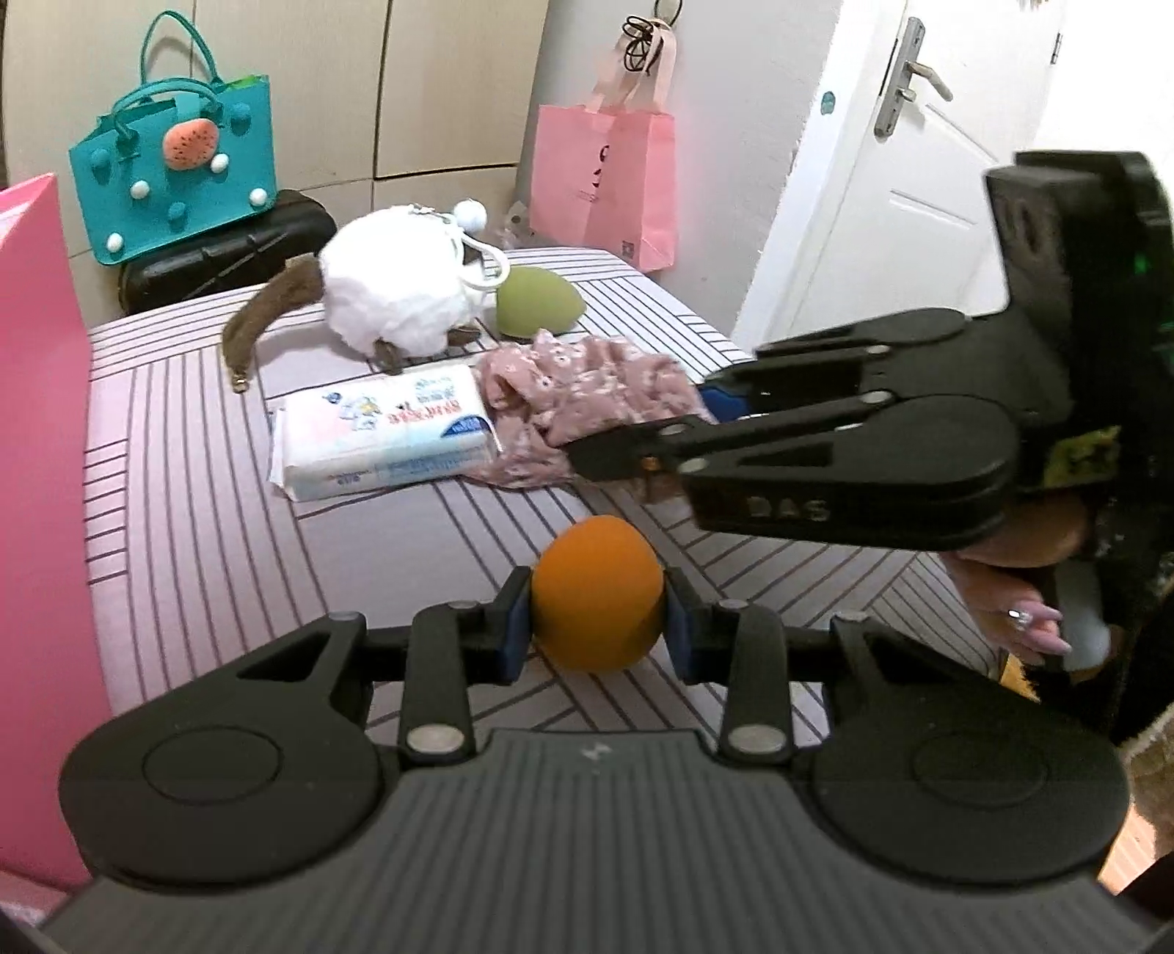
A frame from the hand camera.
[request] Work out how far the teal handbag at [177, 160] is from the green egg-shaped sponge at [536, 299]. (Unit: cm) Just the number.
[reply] 60.2
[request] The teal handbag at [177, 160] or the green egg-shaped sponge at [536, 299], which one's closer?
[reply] green egg-shaped sponge
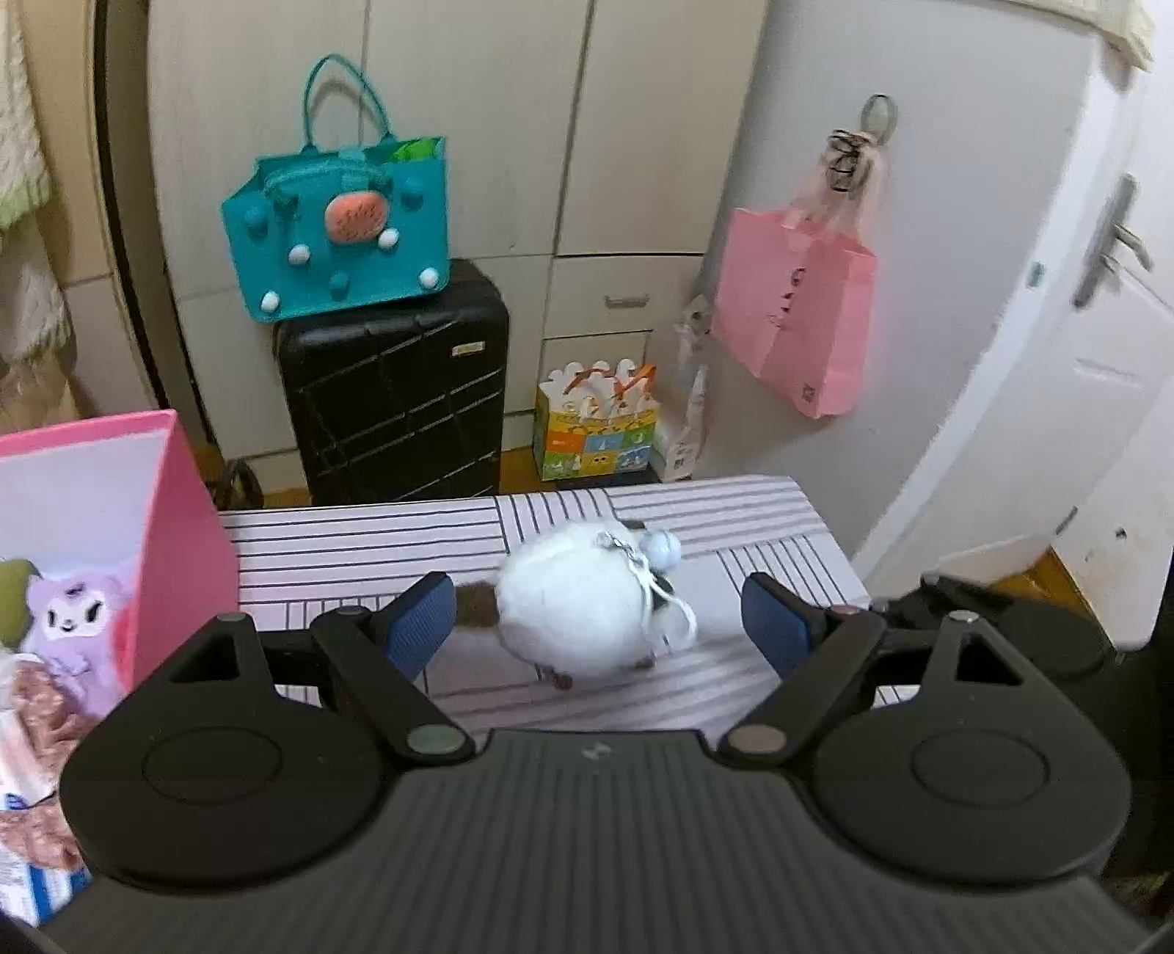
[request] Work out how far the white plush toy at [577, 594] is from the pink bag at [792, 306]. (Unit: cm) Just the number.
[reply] 71.3
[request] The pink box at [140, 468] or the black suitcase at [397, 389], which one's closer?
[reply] pink box
